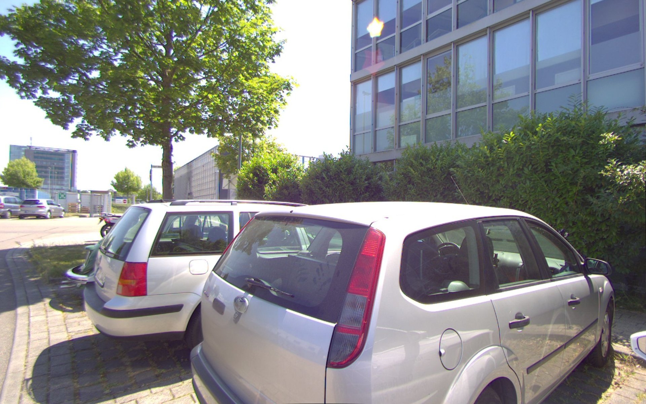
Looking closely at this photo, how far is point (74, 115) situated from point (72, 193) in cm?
4284

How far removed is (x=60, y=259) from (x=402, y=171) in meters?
8.31

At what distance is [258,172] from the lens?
13188 mm

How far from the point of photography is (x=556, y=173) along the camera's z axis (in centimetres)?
558

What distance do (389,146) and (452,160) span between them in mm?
5339

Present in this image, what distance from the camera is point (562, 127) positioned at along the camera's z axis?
577cm

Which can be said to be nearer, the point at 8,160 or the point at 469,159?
the point at 469,159

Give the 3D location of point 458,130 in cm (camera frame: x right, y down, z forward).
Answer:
(454, -245, 1133)

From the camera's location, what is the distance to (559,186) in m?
5.47

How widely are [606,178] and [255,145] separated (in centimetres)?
1729

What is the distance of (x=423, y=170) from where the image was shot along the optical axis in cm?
827

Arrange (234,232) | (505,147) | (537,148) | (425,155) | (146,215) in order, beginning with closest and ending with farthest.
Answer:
(234,232), (146,215), (537,148), (505,147), (425,155)

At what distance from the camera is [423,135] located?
1233 cm

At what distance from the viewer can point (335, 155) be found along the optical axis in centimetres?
1079

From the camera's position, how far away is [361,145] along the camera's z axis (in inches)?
579

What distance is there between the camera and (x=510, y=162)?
6.06 meters

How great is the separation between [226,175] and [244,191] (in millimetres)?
6834

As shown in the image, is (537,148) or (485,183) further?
(485,183)

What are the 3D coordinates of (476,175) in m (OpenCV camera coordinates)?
(2.97, -0.54, 6.52)

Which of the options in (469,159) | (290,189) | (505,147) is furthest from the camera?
(290,189)

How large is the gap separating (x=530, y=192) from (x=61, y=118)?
11633 mm

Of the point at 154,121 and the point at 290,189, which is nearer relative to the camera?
the point at 154,121

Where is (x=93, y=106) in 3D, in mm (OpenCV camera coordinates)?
(-6925, -2802, 9892)
